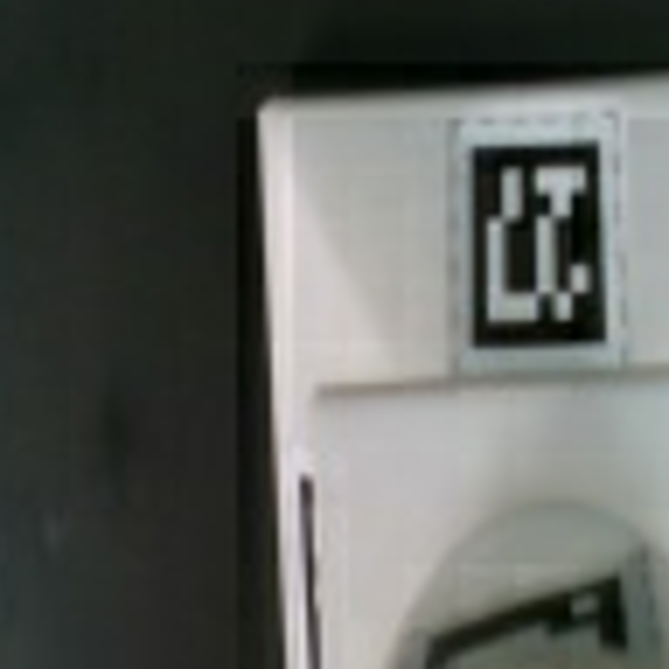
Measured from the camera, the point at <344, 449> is 12.6cm away.
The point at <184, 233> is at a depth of 18.8cm.
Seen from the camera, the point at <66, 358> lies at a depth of 19.2cm.
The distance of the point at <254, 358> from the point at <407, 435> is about 6.8cm.
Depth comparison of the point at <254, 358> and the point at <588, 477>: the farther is the point at <254, 358>.
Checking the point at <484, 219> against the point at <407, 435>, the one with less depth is the point at <407, 435>.
